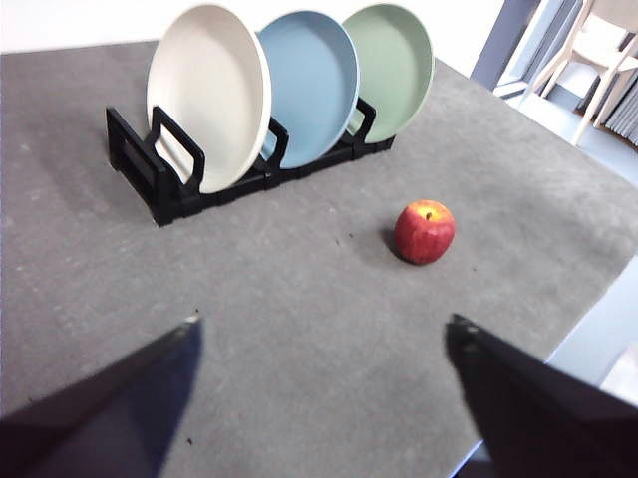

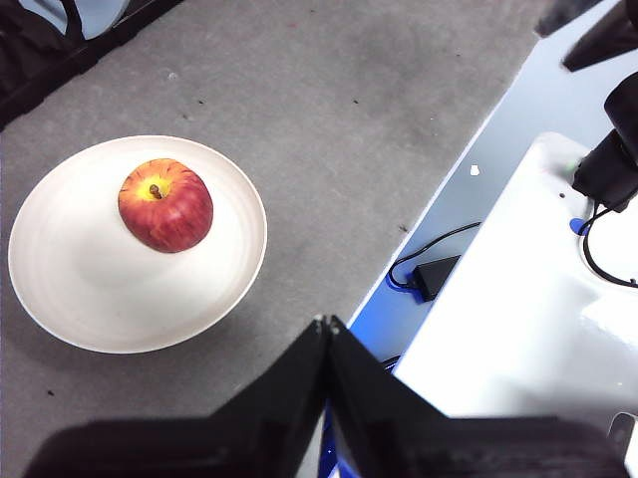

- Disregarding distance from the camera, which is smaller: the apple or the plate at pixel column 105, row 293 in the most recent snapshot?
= apple
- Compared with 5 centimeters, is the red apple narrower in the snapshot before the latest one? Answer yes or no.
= No
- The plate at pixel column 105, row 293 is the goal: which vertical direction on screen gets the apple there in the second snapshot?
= down
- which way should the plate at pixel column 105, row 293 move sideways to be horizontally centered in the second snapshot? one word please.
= right
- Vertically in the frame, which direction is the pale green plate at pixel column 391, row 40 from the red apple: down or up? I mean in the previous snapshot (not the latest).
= up
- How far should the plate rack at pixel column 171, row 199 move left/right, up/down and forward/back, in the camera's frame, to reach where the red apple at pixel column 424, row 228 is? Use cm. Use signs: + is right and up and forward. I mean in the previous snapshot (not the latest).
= [28.5, -3.2, 1.6]
